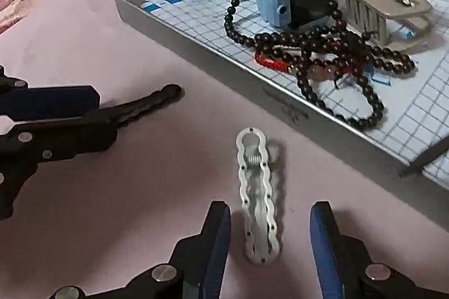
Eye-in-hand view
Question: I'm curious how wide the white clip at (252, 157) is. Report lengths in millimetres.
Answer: It's about 13 millimetres across.

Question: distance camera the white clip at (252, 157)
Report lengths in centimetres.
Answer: The camera is 14.1 centimetres from the white clip at (252, 157).

